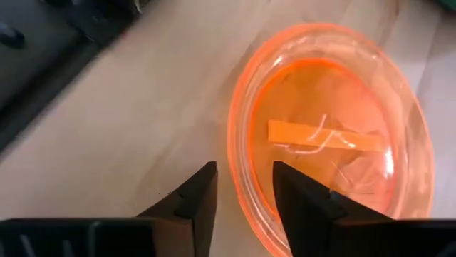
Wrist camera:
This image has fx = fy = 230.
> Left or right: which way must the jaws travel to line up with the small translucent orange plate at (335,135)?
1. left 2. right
2
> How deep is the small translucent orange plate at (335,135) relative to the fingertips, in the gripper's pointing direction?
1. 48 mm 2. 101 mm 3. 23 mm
1
